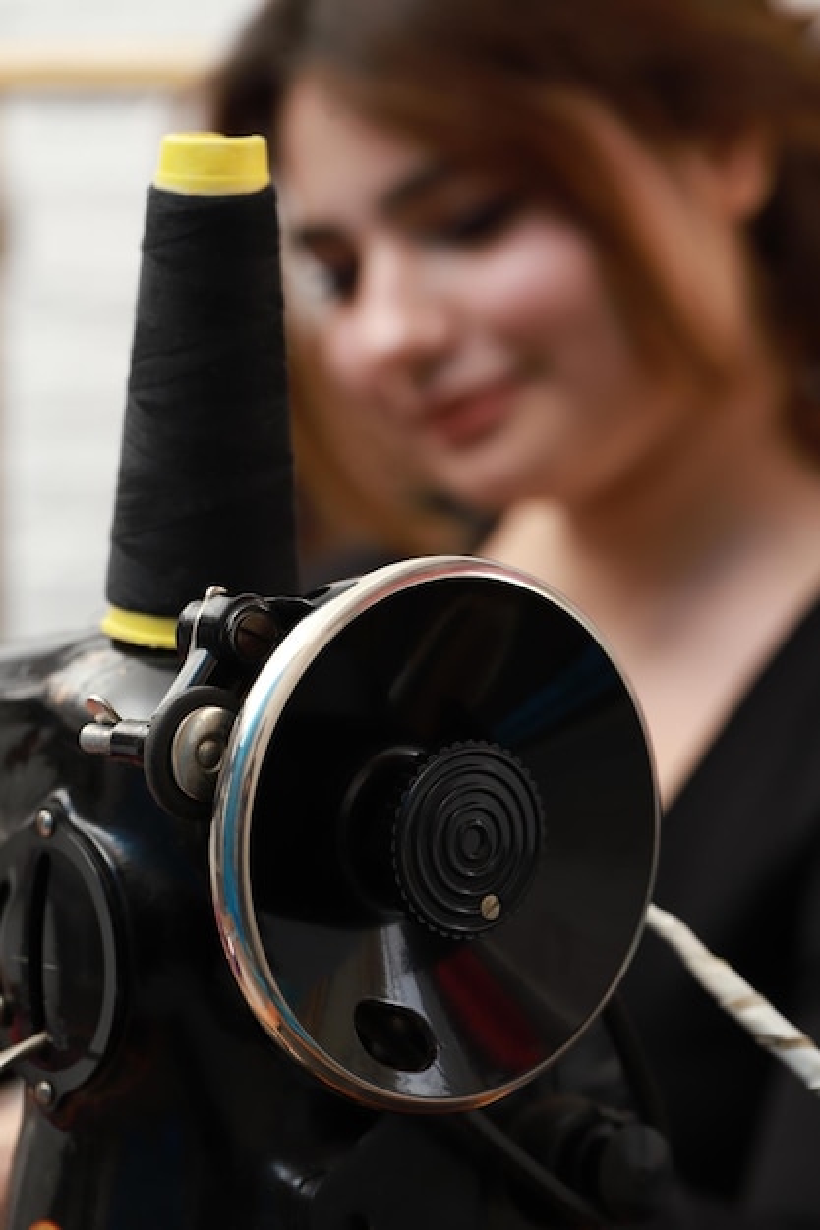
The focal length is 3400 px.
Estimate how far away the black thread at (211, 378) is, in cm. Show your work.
Opposite edges: (171, 191), (171, 619)
Real span ≈ 11.1 cm
Apparent span = 619 - 191 = 428 px
Distance = focal length * real span / apparent span = 3400 * 11.1 / 428 = 88.2 cm
